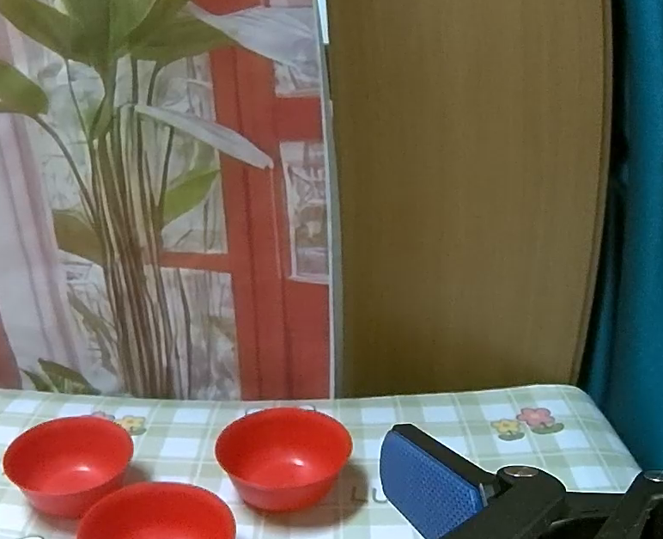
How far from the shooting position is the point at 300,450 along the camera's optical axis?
22.52 inches

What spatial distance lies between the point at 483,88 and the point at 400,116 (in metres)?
0.093

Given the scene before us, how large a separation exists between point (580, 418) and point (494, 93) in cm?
34.8

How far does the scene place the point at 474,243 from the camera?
0.691 metres

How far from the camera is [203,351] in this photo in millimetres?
715

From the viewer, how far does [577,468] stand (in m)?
0.567

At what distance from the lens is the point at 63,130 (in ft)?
1.966

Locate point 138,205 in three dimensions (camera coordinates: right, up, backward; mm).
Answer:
(-198, 67, -642)

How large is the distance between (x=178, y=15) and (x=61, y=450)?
42.8 cm

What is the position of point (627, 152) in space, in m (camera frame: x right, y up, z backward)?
(0.327, 0.123, -0.638)

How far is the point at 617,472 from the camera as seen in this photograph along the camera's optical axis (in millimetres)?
560

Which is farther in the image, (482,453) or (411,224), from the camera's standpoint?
(411,224)

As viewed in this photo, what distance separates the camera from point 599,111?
0.628 m

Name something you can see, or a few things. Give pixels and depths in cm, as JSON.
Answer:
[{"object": "wooden panel", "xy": [450, 66], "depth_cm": 62.8}]

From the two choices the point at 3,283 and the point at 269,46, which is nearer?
the point at 269,46

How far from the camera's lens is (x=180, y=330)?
2.320ft

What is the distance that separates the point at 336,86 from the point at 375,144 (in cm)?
7.2

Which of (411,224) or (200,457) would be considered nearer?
(200,457)
